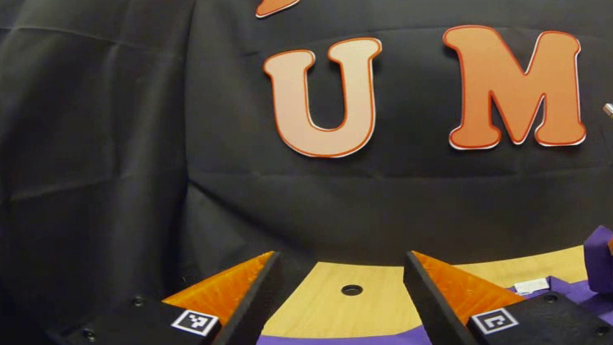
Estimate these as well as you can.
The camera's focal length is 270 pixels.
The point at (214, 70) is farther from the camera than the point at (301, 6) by 5.4 inches.
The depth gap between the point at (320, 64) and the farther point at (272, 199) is 6.6 inches.
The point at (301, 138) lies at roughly 26.7 inches from the camera.
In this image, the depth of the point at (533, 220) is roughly 18.8 inches.
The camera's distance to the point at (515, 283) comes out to 16.7 inches.
